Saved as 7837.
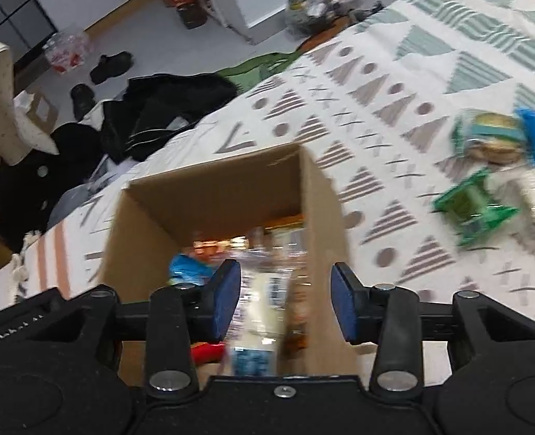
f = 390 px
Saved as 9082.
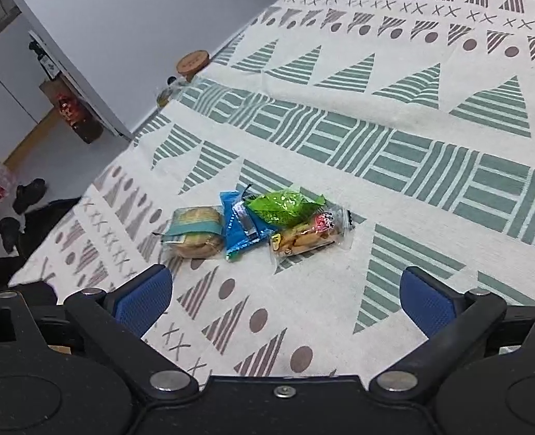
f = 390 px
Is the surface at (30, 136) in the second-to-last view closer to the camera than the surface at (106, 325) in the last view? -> no
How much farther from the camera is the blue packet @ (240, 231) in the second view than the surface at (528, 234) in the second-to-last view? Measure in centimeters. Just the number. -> 7.2
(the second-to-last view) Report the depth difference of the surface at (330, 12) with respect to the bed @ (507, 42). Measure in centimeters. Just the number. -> 84.7
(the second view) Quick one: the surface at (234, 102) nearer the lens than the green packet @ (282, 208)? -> no
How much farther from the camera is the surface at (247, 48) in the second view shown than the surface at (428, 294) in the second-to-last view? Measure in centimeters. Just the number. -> 26.1
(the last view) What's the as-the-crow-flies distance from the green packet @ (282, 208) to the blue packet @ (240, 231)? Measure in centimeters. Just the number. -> 4.6
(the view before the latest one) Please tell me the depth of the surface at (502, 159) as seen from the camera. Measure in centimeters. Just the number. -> 27.2
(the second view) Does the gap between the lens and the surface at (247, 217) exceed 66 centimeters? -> no
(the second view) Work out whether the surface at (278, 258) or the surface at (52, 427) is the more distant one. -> surface at (278, 258)
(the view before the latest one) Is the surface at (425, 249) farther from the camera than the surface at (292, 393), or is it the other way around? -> surface at (425, 249)
